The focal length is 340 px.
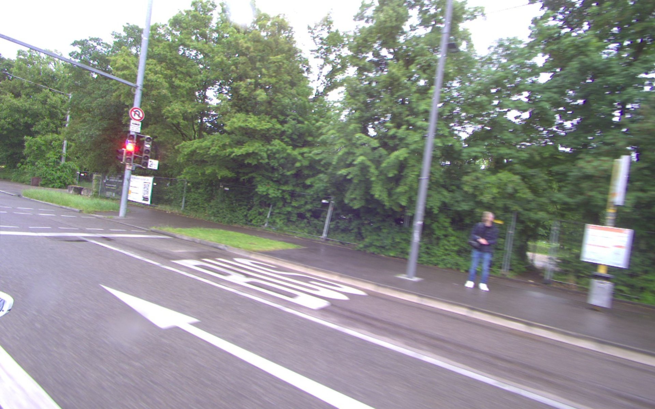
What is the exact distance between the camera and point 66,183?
3476 centimetres

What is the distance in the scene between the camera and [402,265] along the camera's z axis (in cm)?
1093

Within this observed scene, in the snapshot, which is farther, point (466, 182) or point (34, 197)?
point (34, 197)

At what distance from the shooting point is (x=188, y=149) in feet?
49.9

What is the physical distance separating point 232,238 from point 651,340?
11.4 meters

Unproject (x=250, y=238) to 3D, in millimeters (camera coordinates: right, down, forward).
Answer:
(-2953, 907, 12612)

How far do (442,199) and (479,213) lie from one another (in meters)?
1.24

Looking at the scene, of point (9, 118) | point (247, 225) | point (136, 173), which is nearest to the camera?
point (247, 225)

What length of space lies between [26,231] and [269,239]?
7.29 metres

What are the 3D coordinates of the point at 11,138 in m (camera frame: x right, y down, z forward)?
(-33.03, -7.51, 35.06)

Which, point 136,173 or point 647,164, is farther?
point 136,173

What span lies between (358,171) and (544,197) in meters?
6.13

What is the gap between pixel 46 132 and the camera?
1391 inches

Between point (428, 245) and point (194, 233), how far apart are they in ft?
28.0

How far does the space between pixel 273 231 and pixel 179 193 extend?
26.4 feet

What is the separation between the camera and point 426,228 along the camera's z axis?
12.7 m

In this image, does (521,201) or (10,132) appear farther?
(10,132)

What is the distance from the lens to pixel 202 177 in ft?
51.5

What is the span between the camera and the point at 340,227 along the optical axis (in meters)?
14.5

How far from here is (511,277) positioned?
35.5 feet

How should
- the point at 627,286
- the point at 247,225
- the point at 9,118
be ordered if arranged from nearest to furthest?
the point at 627,286 < the point at 247,225 < the point at 9,118

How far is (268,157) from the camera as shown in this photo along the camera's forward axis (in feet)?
56.7

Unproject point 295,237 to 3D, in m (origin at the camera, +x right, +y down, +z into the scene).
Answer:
(-1.48, 1.04, 15.13)
